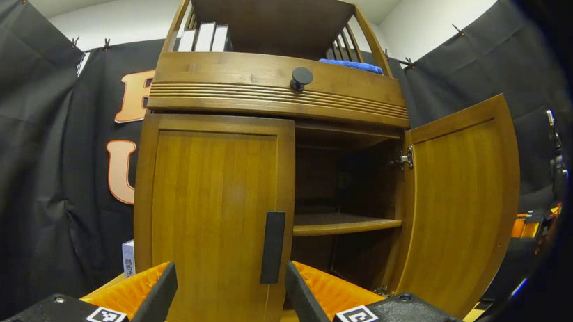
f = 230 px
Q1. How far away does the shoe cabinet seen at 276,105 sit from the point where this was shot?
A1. Roughly 38.1 centimeters

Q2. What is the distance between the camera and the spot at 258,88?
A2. Roughly 38.0 centimeters

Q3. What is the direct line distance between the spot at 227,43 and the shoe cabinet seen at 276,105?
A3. Roughly 29.1 centimeters

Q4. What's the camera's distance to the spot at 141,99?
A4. Roughly 79.1 centimeters

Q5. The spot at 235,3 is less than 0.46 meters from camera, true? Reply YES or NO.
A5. NO

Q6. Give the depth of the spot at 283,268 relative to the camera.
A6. Roughly 33.7 centimeters

